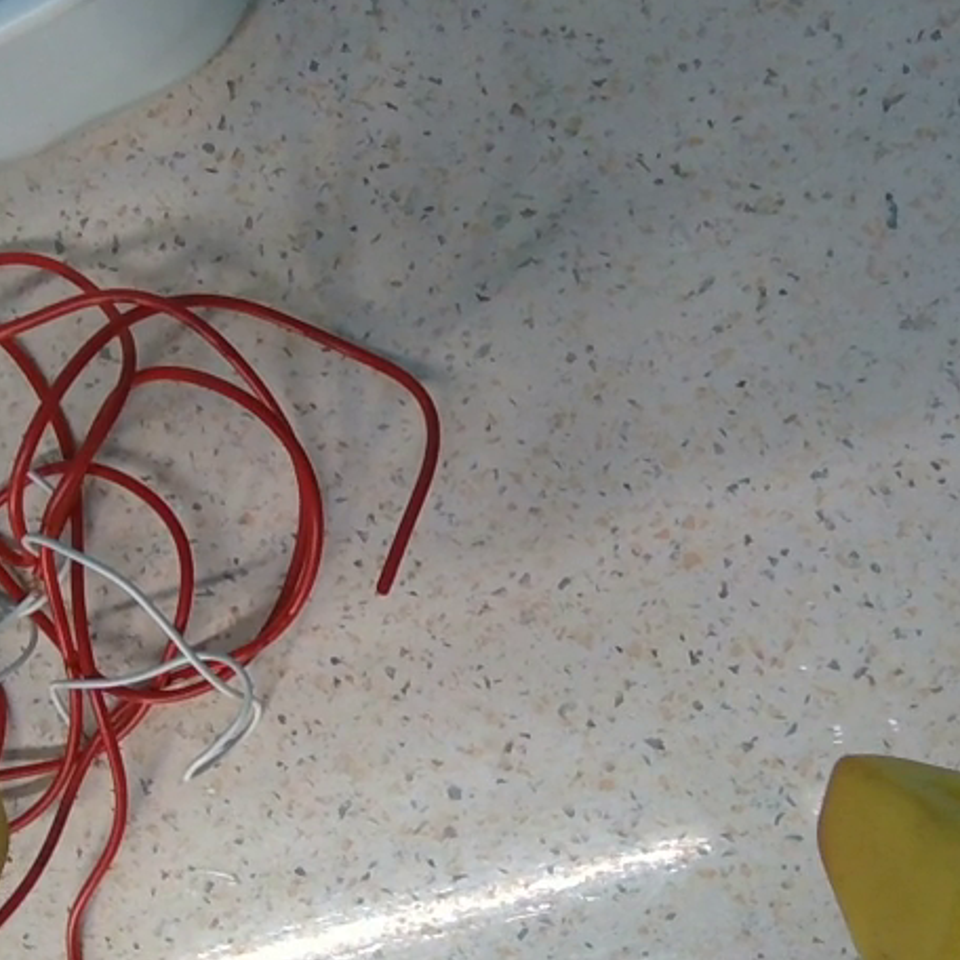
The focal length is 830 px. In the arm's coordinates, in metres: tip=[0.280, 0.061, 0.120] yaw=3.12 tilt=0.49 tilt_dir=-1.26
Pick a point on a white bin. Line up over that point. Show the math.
White bin: at (13, 66)
Spot straight below the gripper: (487, 637)
Offset right in the image ≈ -0.088 m
Offset up in the image ≈ 0.121 m
Image right, in the arm's axes = (cos(yaw), sin(yaw)) = (cos(3.12), sin(3.12)) = (-1.000, 0.022)
Image up, in the arm's axes = (-sin(yaw), cos(yaw)) = (-0.022, -1.000)
Move = offset right × image right + offset up × image up = -0.088 × (-1.000, 0.022) + 0.121 × (-0.022, -1.000) = (0.085, -0.123) m
New position = tip + move = (0.280, 0.061) + (0.085, -0.123) = (0.365, -0.062) m
Length of the move = √(0.085² + (-0.123)²) = 0.150 m
Lined up before moving (within 0.02 m)? 0.150 ≥ 0.02, so no
